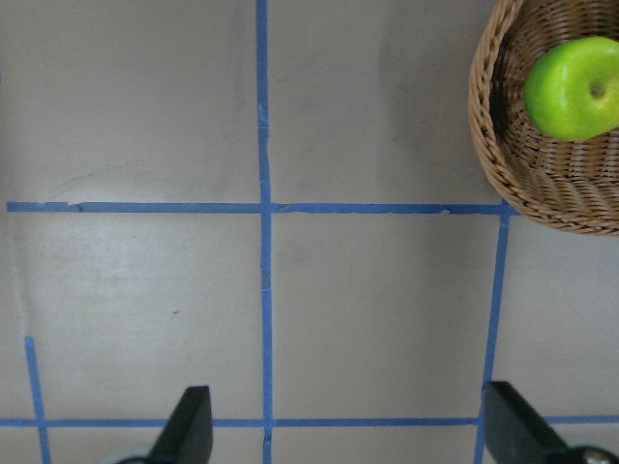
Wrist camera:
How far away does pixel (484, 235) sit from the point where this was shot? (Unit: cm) 44.6 cm
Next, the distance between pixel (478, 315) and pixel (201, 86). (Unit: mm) 354 mm
